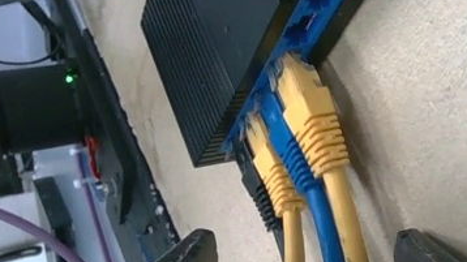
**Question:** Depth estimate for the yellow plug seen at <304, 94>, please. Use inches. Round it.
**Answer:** 6 in

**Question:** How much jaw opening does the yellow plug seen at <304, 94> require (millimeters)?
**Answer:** 14 mm

